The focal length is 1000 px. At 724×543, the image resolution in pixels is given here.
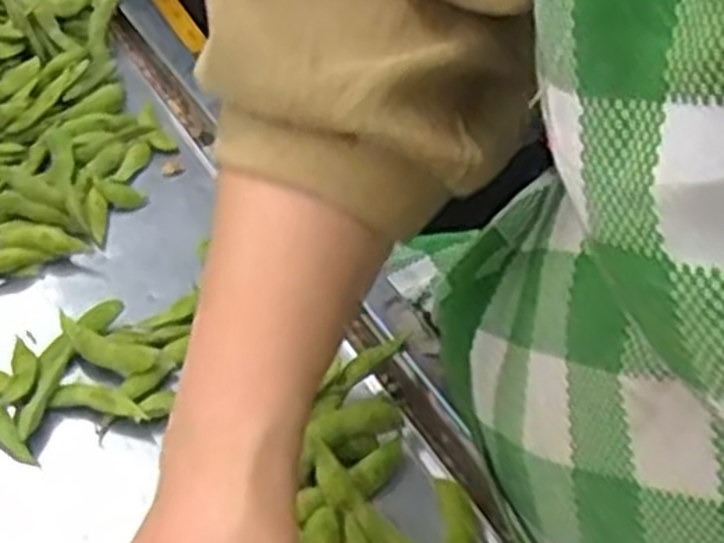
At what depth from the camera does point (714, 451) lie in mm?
282

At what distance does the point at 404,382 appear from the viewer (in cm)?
50.1

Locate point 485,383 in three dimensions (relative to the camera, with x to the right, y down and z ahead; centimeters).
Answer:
(4.4, 4.2, 39.2)

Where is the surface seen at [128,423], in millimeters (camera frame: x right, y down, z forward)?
(-111, 73, 467)

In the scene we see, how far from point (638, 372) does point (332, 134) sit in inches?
4.39

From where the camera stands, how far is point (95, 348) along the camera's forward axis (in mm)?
488

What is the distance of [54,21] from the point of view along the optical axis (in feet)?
2.17

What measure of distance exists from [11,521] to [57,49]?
0.36 metres

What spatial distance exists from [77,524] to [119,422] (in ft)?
0.17

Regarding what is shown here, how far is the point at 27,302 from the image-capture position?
52.9 cm

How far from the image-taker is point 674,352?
21.8cm

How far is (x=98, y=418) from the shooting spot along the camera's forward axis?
46.6cm

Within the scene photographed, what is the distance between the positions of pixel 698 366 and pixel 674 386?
0.08m

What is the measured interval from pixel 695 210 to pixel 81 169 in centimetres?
45.5

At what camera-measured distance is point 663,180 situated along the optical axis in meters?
0.20

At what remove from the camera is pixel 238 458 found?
0.960 feet

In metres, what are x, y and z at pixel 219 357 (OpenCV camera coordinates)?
(-0.045, 0.027, 0.307)

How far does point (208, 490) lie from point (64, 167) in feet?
1.14
